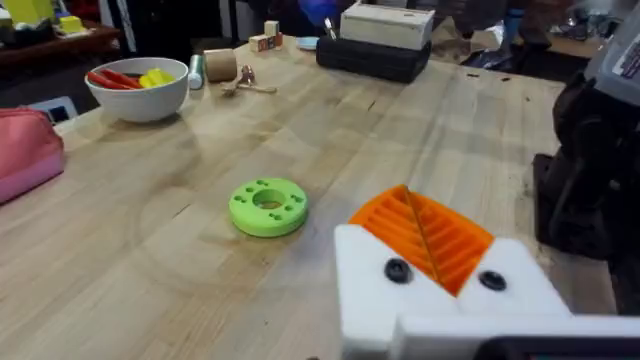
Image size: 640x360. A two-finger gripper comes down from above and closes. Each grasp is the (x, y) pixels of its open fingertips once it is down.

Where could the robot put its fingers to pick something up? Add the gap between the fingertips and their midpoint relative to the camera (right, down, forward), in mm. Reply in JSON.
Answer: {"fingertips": [[225, 213], [300, 231]], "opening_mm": 90, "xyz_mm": [-61, 43, 407]}

